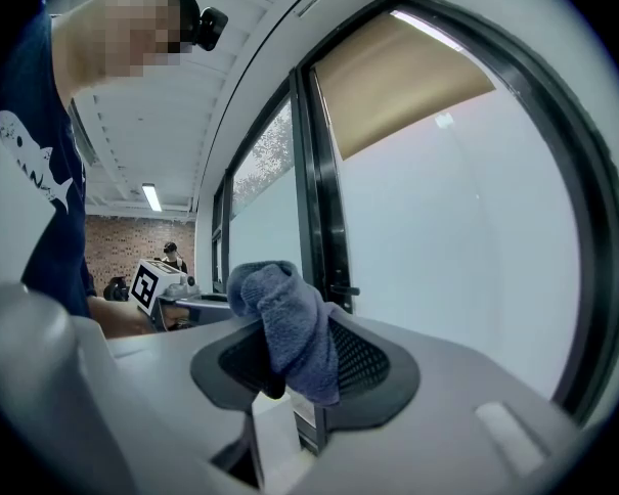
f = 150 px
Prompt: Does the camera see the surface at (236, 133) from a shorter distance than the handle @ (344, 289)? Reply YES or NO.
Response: NO

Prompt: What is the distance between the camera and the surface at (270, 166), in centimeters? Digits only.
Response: 102.1

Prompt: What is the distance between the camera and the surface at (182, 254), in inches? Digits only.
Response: 121.8

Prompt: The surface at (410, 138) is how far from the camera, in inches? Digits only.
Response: 13.6

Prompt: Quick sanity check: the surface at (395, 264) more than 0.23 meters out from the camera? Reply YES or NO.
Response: YES

